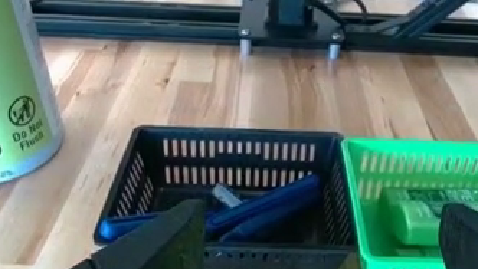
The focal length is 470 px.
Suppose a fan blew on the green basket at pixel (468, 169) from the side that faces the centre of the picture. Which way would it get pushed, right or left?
right
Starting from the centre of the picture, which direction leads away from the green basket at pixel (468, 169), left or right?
left
